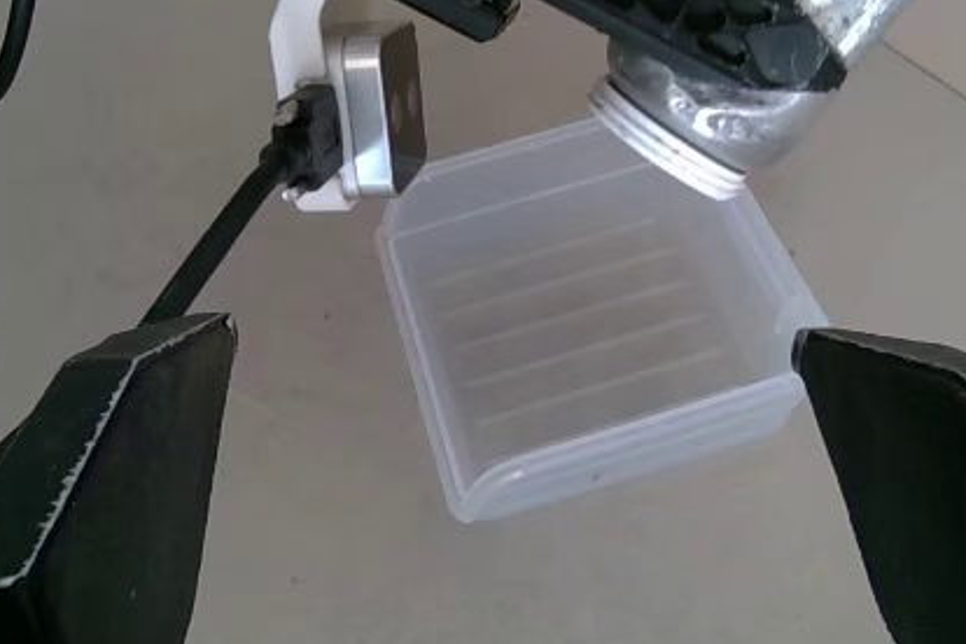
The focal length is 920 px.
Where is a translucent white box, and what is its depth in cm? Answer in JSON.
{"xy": [603, 318], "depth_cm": 29.9}
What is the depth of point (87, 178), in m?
0.353
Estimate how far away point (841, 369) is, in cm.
9.5
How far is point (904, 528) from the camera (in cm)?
8.3
